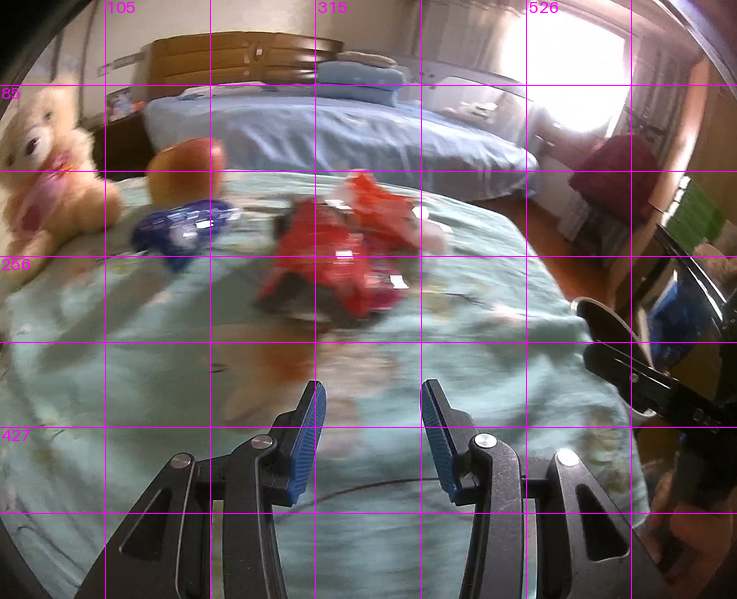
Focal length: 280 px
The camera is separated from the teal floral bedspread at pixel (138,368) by 133 millimeters.
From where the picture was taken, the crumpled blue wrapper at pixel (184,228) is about 163 millimeters away.
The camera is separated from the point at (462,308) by 229 millimeters.
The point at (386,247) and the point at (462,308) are 89 millimeters apart.
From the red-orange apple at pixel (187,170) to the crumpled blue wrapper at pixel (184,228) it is 106 millimeters.
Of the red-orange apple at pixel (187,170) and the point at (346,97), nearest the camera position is the red-orange apple at pixel (187,170).
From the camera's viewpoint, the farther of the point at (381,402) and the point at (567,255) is the point at (567,255).
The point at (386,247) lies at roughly 259 millimeters from the camera.
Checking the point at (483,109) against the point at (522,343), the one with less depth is the point at (522,343).
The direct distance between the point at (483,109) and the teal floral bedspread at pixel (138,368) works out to 2117 millimeters.
